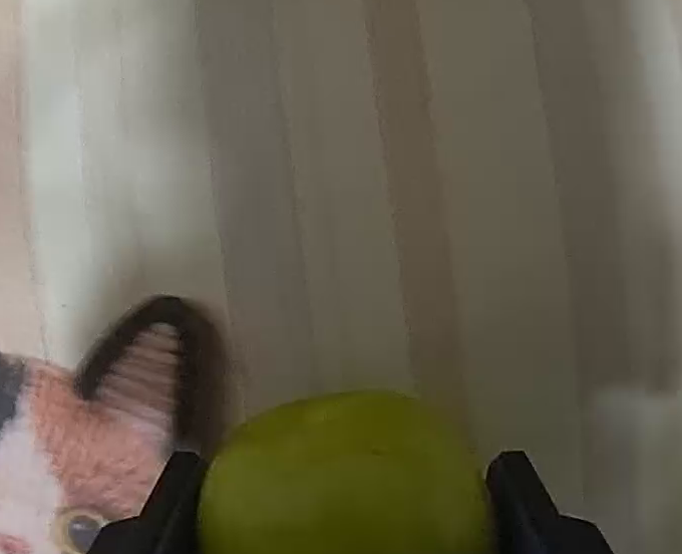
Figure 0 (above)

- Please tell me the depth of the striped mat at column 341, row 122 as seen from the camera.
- 13.4 cm.
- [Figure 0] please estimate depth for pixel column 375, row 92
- 13.4 cm.
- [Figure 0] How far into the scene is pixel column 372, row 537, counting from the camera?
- 9.0 cm.
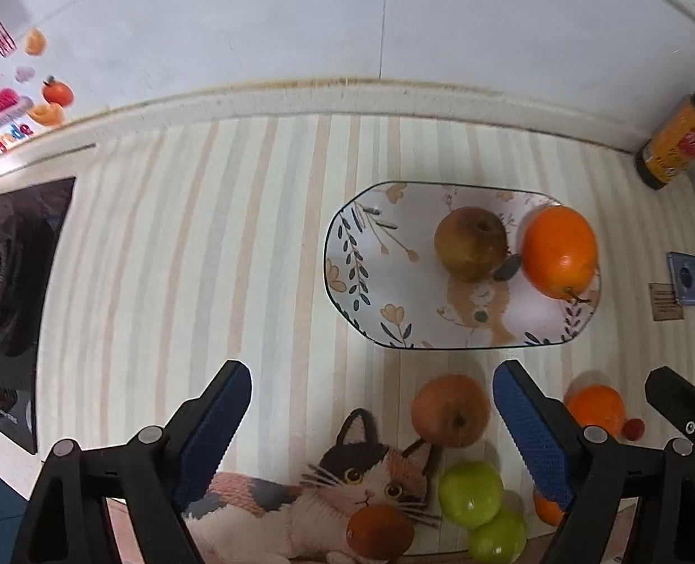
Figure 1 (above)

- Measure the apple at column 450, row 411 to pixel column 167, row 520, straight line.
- 22.1 cm.
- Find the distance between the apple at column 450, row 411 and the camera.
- 23.0 cm.
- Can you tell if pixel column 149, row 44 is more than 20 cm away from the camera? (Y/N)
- Y.
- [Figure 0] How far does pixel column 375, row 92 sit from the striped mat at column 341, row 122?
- 1.1 cm.
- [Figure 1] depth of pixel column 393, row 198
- 32.4 cm.
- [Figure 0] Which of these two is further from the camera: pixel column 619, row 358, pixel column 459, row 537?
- Pixel column 619, row 358.
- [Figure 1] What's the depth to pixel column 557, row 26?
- 22.0 cm.
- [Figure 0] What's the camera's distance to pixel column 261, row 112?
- 13.2 cm.
